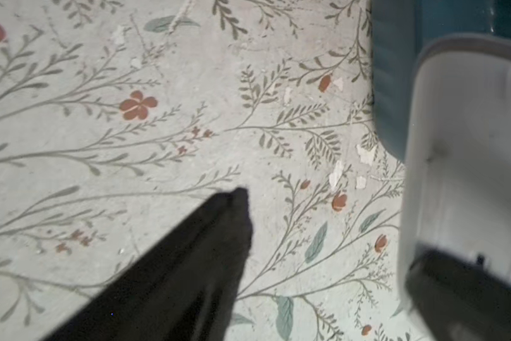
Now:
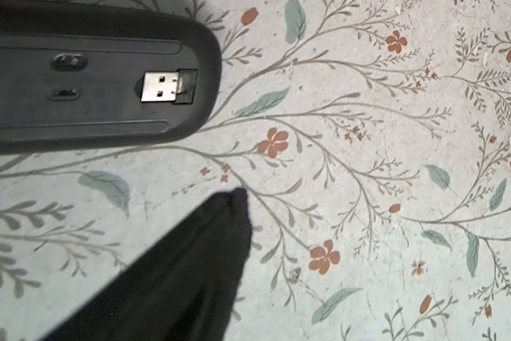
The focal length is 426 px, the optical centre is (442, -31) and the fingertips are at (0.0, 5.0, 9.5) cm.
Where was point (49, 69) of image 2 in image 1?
out of view
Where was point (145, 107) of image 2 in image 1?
out of view
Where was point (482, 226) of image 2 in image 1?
[297, 283]
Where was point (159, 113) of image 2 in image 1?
out of view
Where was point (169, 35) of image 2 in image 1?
out of view
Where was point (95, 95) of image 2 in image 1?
out of view
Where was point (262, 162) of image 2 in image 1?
out of view
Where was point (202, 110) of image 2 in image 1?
out of view
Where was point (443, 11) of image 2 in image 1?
[216, 50]
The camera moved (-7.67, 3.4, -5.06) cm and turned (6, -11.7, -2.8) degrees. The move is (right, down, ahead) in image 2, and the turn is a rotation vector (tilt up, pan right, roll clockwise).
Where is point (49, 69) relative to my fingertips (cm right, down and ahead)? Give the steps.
Same point in image 1: out of view, so can't triangulate
Depth by eye ≈ 16.4 cm
Right of the camera ≈ -15.2 cm
Down from the camera ≈ 3.6 cm
From the fingertips = (right, down, depth) − fingertips = (-15.2, 3.6, 16.4) − (0.0, 5.0, 9.5) = (-15.2, -1.4, 6.9) cm
Would closing now pinch that exact spot? no
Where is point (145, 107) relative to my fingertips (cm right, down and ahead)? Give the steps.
Same point in image 1: out of view, so can't triangulate
Depth by eye ≈ 18.3 cm
Right of the camera ≈ -12.8 cm
Down from the camera ≈ 5.5 cm
From the fingertips = (right, down, depth) − fingertips = (-12.8, 5.5, 18.3) − (0.0, 5.0, 9.5) = (-12.8, 0.5, 8.8) cm
Would closing now pinch that exact spot? no
